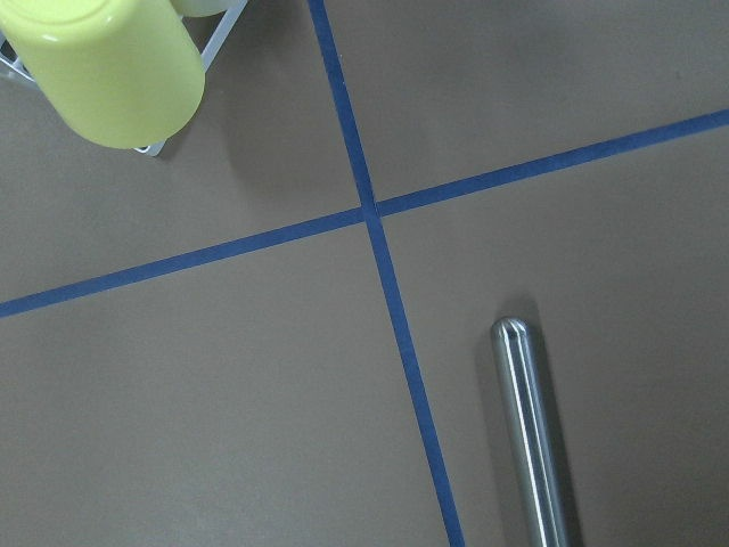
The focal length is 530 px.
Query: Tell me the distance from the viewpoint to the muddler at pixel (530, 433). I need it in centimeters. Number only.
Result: 33.3
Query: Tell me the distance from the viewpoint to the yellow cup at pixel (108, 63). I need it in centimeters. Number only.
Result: 20.6
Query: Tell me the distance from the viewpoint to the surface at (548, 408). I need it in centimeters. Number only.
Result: 34.1
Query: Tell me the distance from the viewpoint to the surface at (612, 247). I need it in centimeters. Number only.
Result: 33.2
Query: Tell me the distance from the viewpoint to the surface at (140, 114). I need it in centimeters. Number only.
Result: 24.1
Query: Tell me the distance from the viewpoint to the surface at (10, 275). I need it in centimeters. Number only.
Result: 35.8
